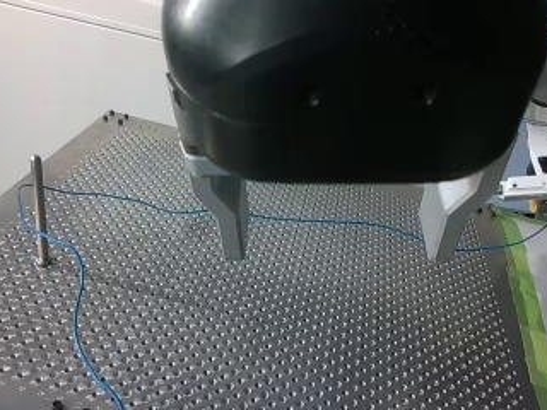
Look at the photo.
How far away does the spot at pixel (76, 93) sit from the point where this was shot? 161.7 centimetres
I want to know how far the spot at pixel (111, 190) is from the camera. 86.0 centimetres
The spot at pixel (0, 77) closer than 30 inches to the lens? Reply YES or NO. NO
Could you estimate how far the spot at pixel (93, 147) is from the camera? 96.3 centimetres
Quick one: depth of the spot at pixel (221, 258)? 75.9 centimetres
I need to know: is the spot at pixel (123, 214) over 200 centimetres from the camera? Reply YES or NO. NO
